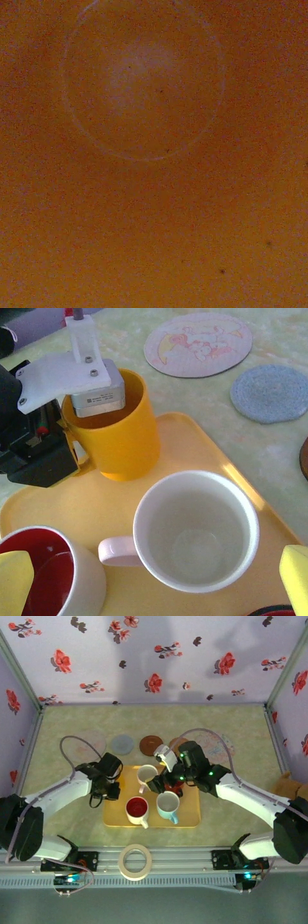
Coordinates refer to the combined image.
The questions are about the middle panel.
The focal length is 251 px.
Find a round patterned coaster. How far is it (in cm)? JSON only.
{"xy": [197, 343], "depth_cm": 42.2}
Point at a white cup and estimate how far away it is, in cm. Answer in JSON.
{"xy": [195, 529], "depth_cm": 25.5}
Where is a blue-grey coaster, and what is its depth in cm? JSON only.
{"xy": [271, 393], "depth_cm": 33.6}
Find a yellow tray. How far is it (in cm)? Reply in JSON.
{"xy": [60, 507], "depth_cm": 30.1}
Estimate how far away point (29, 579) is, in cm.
9.3
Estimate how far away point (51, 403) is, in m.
0.211
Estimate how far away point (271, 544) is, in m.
0.242
